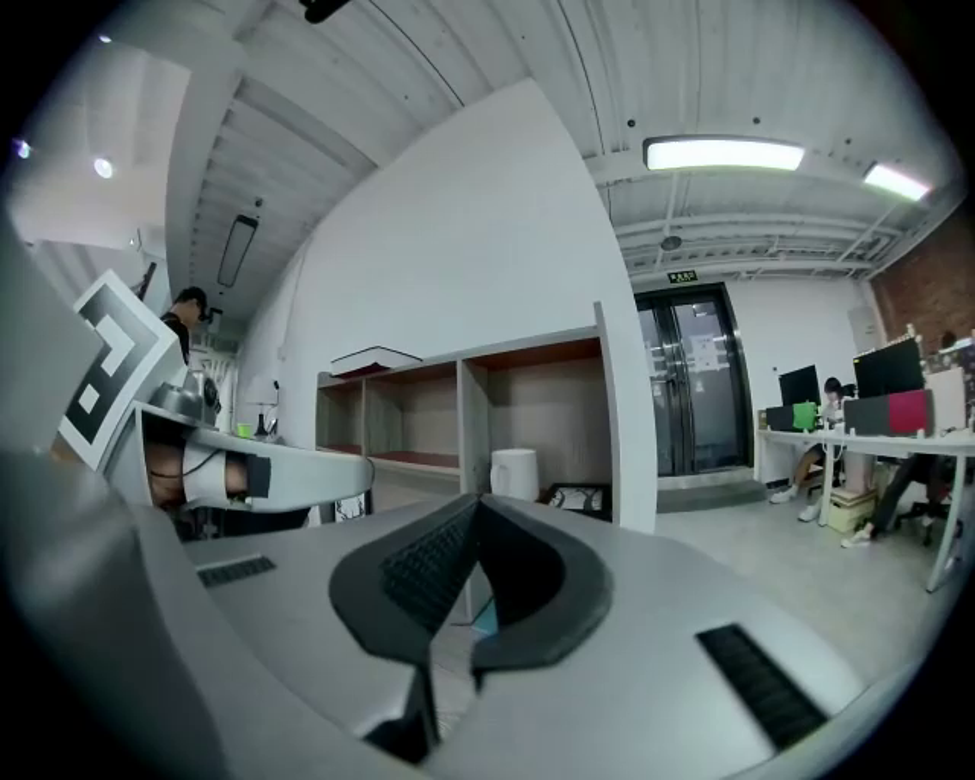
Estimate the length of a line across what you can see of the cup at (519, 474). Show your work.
True size ≈ 8.0 cm
Opposite edges: (491, 474), (538, 474)
Apparent size = 538 - 491 = 47 px
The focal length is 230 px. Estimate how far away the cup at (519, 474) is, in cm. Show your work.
Depth = focal length · true size / apparent size = 230 · 8.0 / 47 = 39.1 cm
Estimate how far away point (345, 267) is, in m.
1.003
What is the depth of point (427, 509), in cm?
9.1
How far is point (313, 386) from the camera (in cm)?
98.1
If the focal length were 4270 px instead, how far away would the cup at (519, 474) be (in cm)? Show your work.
Depth = focal length · true size / apparent size = 4270 · 8.0 / 47 = 726.8 cm
